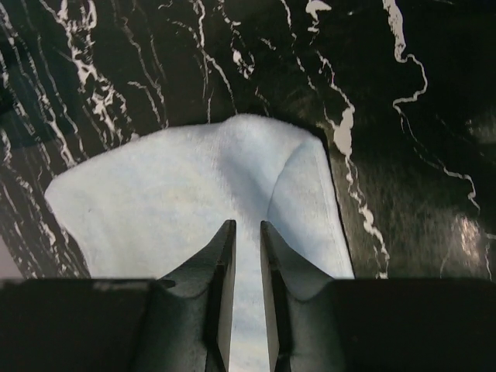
Operator: How far do I shift left or right to line up with the towel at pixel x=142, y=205 (centimeters)?
Robot: Left by 10.5 cm
Operator: What is the depth value of the towel (centimeters)?
Robot: 29.9 cm
